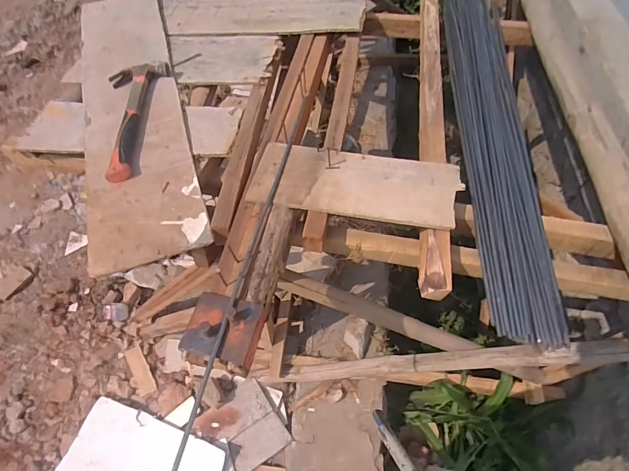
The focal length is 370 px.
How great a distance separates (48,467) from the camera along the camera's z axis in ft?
4.295

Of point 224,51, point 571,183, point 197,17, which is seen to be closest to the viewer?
point 224,51

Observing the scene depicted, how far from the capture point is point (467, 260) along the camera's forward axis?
665 millimetres

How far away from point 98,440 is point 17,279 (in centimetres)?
94.2

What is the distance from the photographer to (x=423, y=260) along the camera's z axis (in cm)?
63.5

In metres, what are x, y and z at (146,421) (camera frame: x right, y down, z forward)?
(-0.635, 0.703, 1.387)

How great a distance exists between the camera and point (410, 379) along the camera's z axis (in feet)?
4.636

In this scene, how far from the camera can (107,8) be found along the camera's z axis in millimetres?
1075

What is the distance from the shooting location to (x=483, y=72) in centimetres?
91.0

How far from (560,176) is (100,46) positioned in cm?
179.9

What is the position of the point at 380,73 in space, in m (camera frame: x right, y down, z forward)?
(0.467, -1.147, 2.600)

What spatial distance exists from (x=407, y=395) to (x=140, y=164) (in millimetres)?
1498

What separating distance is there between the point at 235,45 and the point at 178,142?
37.4 cm

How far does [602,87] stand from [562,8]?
1.339ft

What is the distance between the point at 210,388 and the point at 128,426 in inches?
13.40

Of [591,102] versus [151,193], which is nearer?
[151,193]

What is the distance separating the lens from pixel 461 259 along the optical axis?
67.4cm

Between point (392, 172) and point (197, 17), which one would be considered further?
point (197, 17)

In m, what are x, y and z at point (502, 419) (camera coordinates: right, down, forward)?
(0.797, 0.781, 1.557)

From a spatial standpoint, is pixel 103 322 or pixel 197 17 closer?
pixel 197 17

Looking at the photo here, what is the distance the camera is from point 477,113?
0.840 m

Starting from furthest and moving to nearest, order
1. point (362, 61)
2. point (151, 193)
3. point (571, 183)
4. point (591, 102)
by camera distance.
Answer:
1. point (362, 61)
2. point (571, 183)
3. point (591, 102)
4. point (151, 193)

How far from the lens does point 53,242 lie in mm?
1910
